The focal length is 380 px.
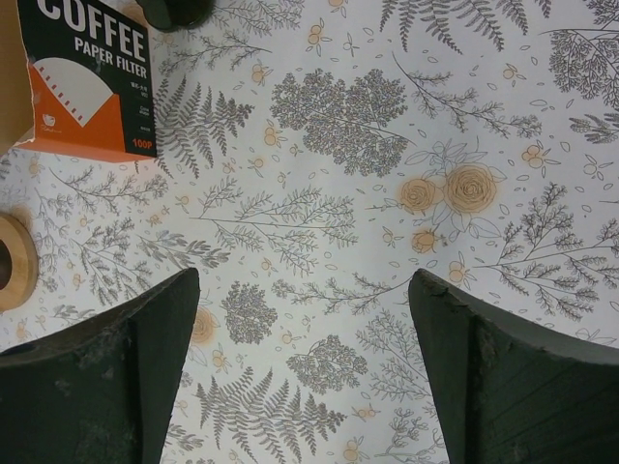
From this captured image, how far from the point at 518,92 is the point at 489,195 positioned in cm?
8.2

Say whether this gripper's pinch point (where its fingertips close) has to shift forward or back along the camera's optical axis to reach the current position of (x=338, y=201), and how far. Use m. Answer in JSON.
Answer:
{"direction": "forward", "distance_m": 0.189}

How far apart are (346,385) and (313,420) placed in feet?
0.163

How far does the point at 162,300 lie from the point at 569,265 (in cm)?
30.2

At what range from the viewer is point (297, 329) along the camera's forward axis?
35.7 cm

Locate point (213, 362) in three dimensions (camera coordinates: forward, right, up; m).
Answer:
(0.386, -0.097, -0.132)

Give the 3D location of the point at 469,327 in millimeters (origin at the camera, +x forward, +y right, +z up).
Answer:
(96, 41, -24)

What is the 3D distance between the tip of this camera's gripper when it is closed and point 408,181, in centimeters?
20.1

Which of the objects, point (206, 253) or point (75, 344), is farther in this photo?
point (206, 253)

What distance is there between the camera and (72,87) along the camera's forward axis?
0.976 ft

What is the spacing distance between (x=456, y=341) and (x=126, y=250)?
1.265 ft

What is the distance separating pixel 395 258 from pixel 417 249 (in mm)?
20

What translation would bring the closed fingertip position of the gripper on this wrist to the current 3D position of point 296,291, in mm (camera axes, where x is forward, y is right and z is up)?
(206, -9, -37)

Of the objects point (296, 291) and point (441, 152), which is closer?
point (441, 152)

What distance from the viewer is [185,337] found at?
0.442ft

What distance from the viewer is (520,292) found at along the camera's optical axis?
0.301 m

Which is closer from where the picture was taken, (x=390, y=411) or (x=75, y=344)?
(x=75, y=344)

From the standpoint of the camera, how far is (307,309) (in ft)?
1.159

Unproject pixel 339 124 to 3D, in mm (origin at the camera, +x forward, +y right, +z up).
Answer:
(333, 28, 96)

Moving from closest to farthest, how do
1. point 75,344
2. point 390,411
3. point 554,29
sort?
point 75,344, point 554,29, point 390,411

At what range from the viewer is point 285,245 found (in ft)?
1.164

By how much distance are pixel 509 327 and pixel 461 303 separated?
0.018 m

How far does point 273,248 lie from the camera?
0.359 metres

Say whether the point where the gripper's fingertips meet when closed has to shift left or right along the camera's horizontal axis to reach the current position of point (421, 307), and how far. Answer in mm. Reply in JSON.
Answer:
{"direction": "right", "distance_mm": 43}

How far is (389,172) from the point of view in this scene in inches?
12.74

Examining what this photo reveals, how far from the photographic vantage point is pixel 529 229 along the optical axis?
0.296m

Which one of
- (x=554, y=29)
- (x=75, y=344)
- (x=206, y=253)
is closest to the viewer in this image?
(x=75, y=344)
